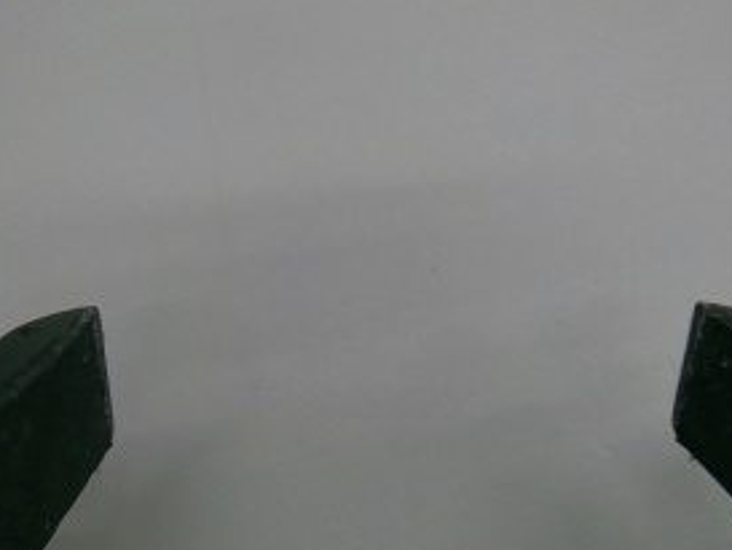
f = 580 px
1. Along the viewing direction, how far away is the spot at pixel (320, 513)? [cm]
I'd say 10.7 cm.
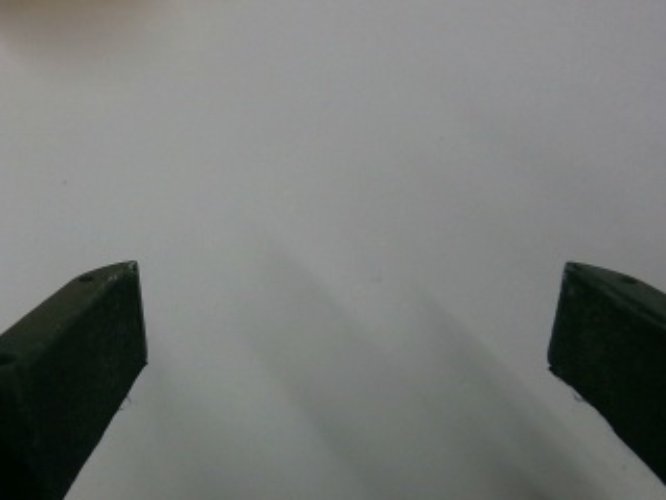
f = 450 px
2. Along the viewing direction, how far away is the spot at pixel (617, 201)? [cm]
I'd say 15.1 cm.
